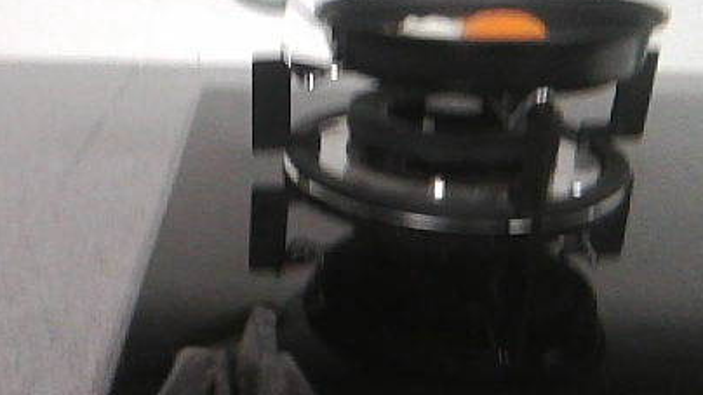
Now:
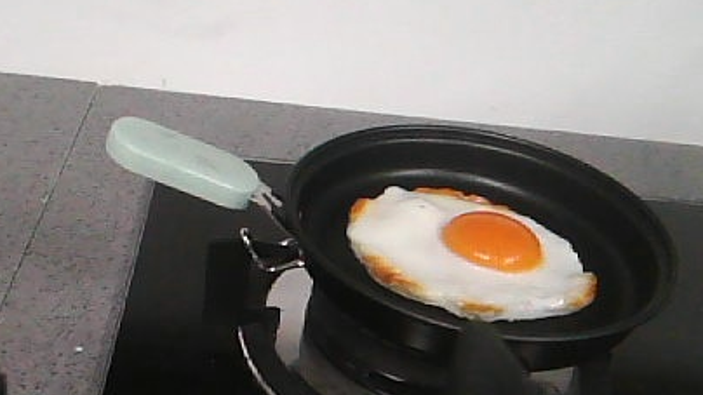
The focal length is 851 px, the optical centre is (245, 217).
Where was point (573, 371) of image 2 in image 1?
[596, 164]
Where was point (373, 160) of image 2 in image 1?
[392, 14]
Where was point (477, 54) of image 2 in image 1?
out of view
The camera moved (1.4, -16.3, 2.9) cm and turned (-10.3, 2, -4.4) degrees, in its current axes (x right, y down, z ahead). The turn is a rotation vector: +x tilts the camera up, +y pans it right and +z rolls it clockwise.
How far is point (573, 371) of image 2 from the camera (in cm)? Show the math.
Match in image 1: (596, 164)
Lens distortion: small
Corrected for the turn = (596, 164) rotated by (10.3, -2, 4.4) degrees = (579, 36)
Disparity in y = 36 − 371 = -335 px
Pixels from centre = 36 − 217 = -181 px
Depth = (focal length × move down − pixels from centre × move ahead) / disparity = (851 × (-16.3) − (-181) × 2.9) / (-335) = (-13871.3 − (-524.9)) / (-335) = -13346.4 / (-335) = 39.8 cm
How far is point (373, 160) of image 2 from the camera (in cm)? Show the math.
Match in image 1: (392, 14)
Lens distortion: small
Corrected for the turn = (392, 14) rotated by (10.3, -2, 4.4) degrees = (392, -143)
Disparity in y = -143 − 160 = -303 px
Pixels from centre = -143 − 217 = -360 px
Depth = (focal length × move down − pixels from centre × move ahead) / disparity = (851 × (-16.3) − (-360) × 2.9) / (-303) = (-13871.3 − (-1044)) / (-303) = -12827.3 / (-303) = 42.3 cm
